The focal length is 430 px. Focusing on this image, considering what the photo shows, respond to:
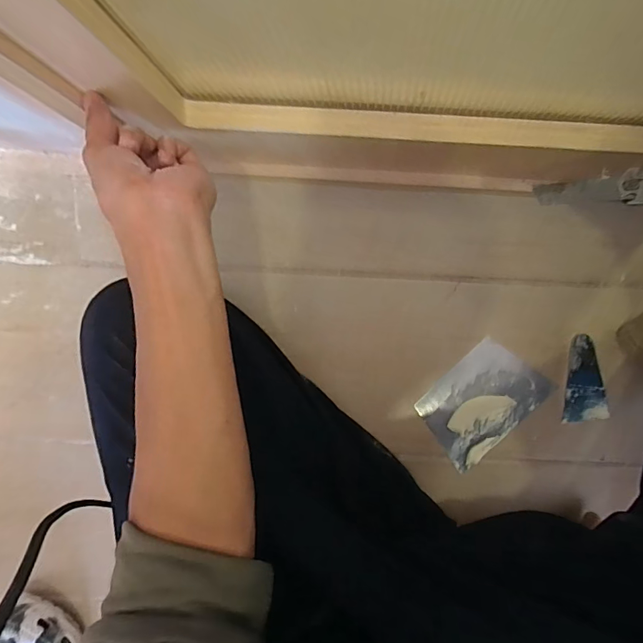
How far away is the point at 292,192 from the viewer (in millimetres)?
468

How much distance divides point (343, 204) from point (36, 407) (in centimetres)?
40.5

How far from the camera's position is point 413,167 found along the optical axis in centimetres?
43.0

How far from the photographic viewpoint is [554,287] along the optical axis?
1.454 feet

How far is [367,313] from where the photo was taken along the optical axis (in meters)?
0.47

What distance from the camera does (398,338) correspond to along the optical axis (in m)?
0.47

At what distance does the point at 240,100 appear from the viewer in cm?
38.0

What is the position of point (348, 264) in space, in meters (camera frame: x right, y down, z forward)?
(0.032, -0.058, 0.466)

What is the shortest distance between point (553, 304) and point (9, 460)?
0.64 m

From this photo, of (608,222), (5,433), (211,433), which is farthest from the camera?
(5,433)

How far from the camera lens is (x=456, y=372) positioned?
1.500ft

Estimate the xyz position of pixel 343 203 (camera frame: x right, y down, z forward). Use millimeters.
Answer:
(26, -116, 456)

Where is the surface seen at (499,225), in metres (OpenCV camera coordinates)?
(0.185, -0.097, 0.437)

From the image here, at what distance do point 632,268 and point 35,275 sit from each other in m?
0.64

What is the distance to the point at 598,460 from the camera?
0.43 meters

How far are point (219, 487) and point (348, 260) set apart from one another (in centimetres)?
27.8

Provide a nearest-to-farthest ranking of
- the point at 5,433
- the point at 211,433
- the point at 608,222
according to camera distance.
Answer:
the point at 211,433
the point at 608,222
the point at 5,433

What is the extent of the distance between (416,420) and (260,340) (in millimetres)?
193

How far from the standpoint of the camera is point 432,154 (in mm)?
422

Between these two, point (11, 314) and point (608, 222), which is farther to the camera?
point (11, 314)

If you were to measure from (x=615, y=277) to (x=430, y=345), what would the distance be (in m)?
0.21

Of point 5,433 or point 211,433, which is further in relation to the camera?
point 5,433

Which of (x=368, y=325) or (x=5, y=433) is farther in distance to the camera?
(x=5, y=433)
